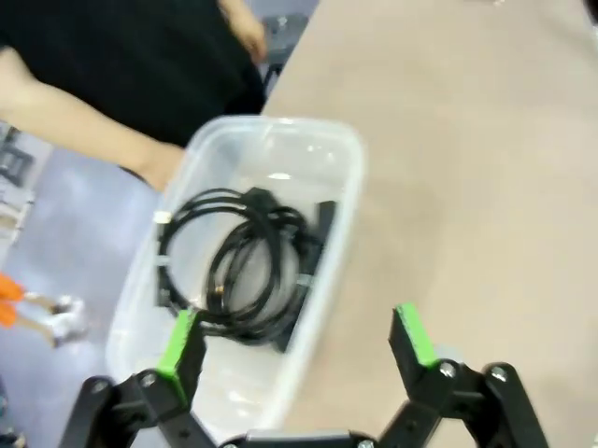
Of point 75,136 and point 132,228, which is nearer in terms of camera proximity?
point 75,136

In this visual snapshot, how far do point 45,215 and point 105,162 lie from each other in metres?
0.728

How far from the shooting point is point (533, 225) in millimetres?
346

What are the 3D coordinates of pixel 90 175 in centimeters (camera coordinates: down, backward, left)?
(-38.3, -206.2, 145.9)

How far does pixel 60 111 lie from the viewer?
401mm

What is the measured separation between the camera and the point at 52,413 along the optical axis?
4.908ft

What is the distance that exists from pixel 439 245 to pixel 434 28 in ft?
1.311

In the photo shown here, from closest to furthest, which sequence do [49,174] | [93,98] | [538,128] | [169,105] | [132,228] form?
[538,128], [93,98], [169,105], [132,228], [49,174]

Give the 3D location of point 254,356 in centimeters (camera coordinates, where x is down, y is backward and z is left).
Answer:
(15.0, -38.4, 5.1)

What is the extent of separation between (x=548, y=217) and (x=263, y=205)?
1.184 feet

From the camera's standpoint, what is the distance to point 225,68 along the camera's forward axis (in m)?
0.579

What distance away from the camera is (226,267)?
0.420 m

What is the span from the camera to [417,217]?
395mm

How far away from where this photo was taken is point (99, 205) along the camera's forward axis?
191.3cm

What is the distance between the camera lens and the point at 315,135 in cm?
34.8

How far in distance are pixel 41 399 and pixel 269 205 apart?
2313 millimetres
